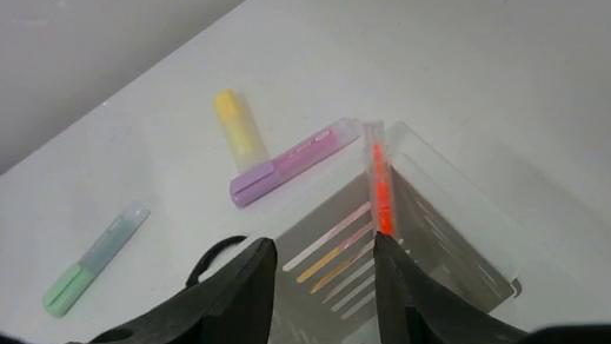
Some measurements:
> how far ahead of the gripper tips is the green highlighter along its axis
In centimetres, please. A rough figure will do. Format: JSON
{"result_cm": 12}
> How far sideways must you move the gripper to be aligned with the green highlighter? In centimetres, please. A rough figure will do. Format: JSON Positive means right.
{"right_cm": -22}
